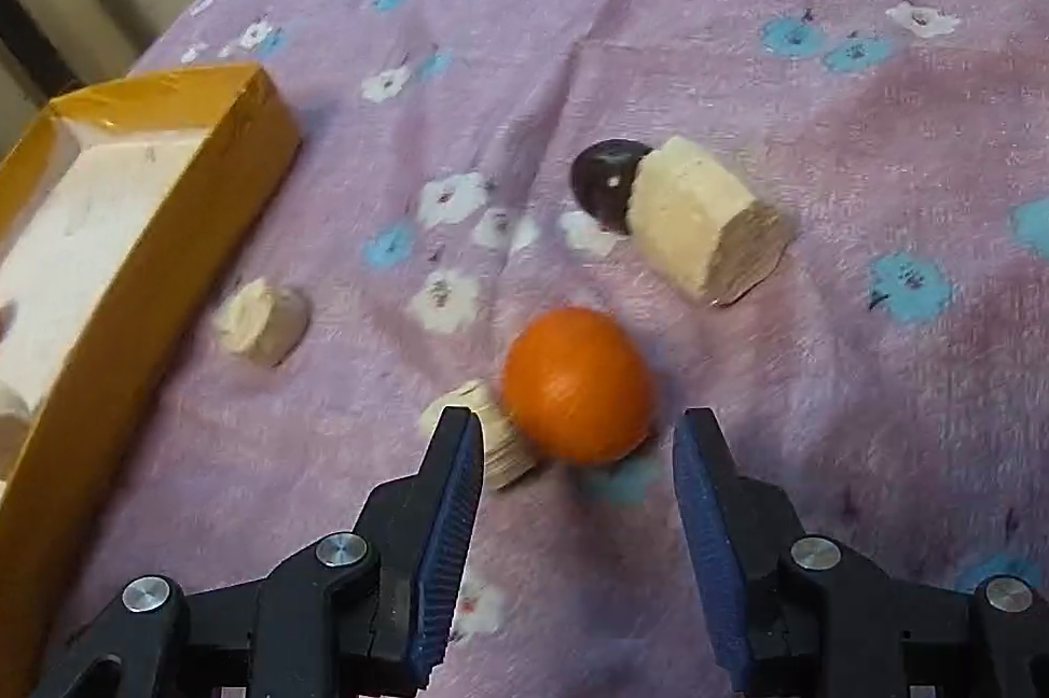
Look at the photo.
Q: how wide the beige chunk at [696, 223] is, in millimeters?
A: I'd put it at 40 mm.
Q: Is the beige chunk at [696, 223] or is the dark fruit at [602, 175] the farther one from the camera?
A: It's the dark fruit.
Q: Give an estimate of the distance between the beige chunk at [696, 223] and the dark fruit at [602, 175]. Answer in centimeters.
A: The distance is about 3.7 cm.
